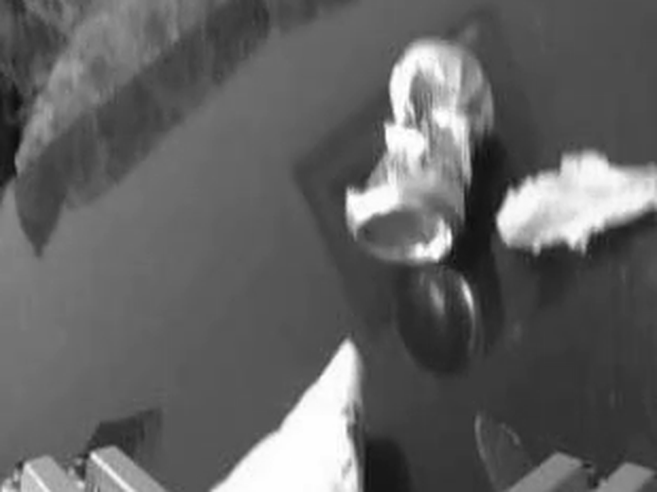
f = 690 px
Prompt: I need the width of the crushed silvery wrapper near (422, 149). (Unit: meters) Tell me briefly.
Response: Probably around 0.046 metres.

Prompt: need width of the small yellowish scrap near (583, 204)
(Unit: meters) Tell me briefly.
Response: About 0.038 metres across.

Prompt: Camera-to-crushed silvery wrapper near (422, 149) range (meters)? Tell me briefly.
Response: That's 0.343 metres.

